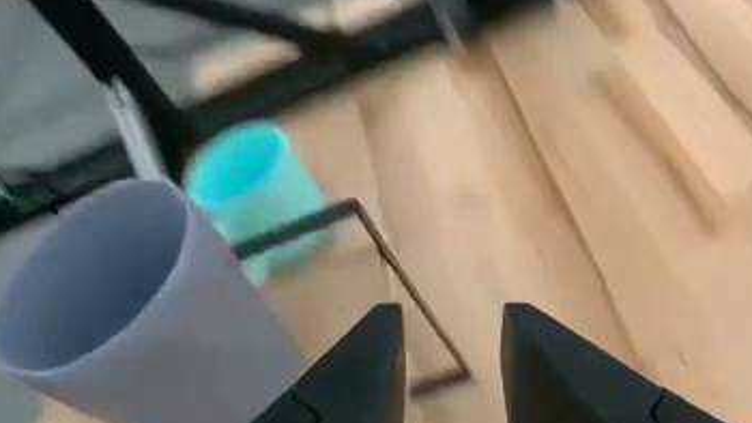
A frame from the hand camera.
(1) Is the grey-blue mug at 134,325 at a distance of less than 7 cm from the tips of the gripper fingers?
Solution: nope
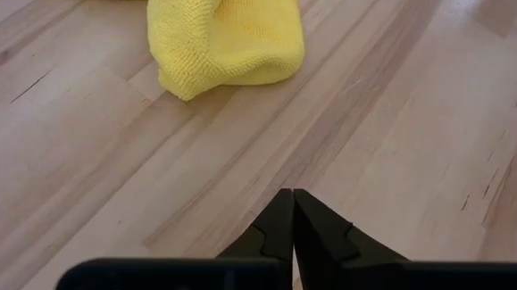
(2) Is the yellow cloth at 223,37 at a distance of less than 5 cm from the tips of the gripper fingers?
Solution: nope
